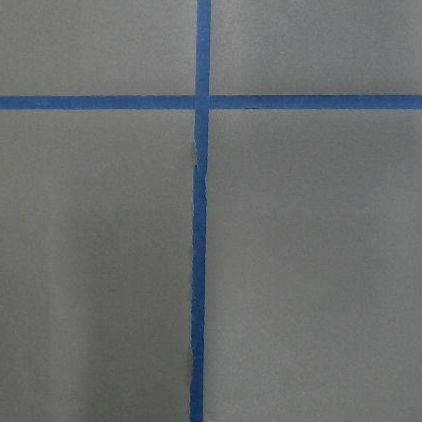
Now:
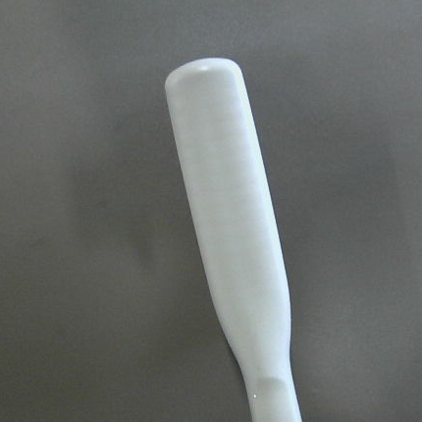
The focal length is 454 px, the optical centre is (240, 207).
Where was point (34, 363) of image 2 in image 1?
out of view
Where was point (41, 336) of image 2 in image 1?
out of view
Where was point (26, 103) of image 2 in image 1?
out of view
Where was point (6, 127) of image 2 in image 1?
out of view
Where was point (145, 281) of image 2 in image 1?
out of view
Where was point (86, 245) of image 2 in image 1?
out of view
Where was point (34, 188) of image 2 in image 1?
out of view
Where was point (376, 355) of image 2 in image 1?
out of view
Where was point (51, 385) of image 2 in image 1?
out of view
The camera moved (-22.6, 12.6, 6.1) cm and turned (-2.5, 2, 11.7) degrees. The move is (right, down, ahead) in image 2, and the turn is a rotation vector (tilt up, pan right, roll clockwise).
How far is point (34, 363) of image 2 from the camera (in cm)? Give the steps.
Match in image 1: out of view, so can't triangulate
Depth by eye: about 28.8 cm
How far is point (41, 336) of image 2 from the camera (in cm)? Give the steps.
Match in image 1: out of view, so can't triangulate
Depth by eye: about 28.7 cm
